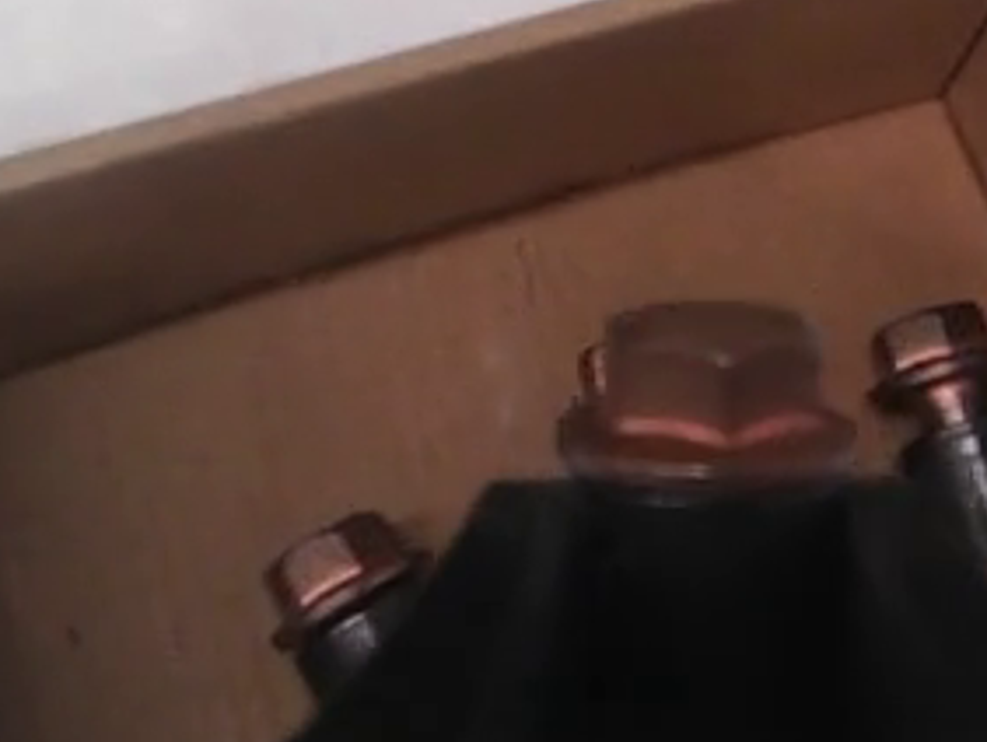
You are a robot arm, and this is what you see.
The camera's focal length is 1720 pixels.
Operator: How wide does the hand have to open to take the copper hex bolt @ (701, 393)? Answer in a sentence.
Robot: The real-world width of the copper hex bolt @ (701, 393) is close to 0.6 inches.
